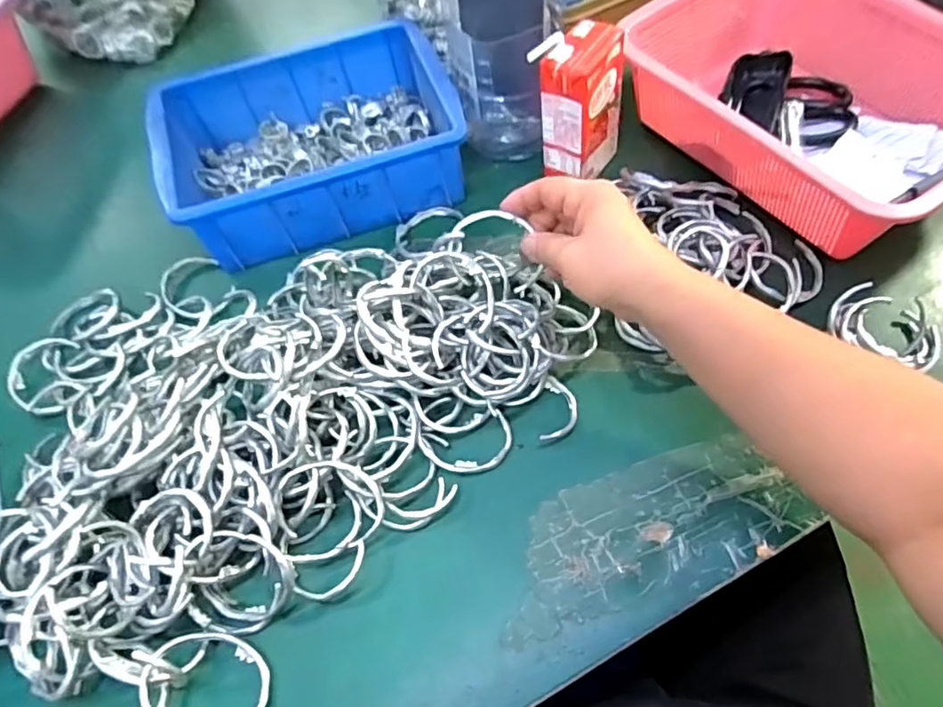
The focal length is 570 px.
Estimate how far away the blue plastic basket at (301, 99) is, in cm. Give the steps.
Opposite edges: (154, 188), (461, 107)
True size ≈ 28.1 cm
Size in pixels = √((461 − 154)² + (188 − 107)²) = 318 px
Depth = focal length × true size ÷ size in pixels = 570 × 28.1 ÷ 318 = 50.4 cm
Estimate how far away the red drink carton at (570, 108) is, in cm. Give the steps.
Opposite edges: (581, 21), (581, 179)
True size ≈ 13.2 cm
Size in pixels = 179 − 21 = 158 px
Depth = focal length × true size ÷ size in pixels = 570 × 13.2 ÷ 158 = 47.6 cm
